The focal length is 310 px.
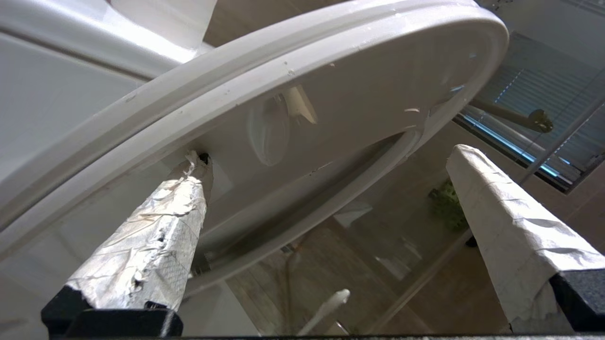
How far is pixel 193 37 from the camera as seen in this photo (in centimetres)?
36.5

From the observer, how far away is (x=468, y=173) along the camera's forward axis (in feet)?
0.363

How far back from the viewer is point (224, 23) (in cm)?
63.9

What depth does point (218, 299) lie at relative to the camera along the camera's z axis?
534mm
